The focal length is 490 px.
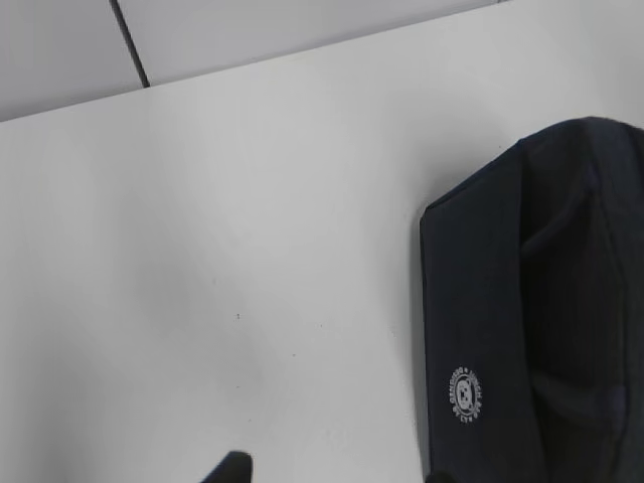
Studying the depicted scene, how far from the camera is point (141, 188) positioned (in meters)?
0.498

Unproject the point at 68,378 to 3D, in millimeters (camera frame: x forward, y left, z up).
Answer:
(447, 229, -136)

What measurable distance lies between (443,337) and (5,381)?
1.276ft

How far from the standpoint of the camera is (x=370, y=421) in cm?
43.6

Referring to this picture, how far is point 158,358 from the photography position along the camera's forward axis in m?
0.452

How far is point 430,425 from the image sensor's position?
1.382ft

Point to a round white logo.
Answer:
(465, 394)

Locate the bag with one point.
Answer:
(544, 302)

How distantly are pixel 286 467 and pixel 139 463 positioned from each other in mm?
126

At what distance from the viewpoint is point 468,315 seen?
1.230 ft

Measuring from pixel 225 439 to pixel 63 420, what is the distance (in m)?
0.144

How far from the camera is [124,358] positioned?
1.484ft

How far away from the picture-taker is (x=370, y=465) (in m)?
0.426

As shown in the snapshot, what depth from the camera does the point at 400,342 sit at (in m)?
0.459

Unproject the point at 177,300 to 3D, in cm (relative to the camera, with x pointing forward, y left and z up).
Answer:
(46.7, 13.8, -6.8)
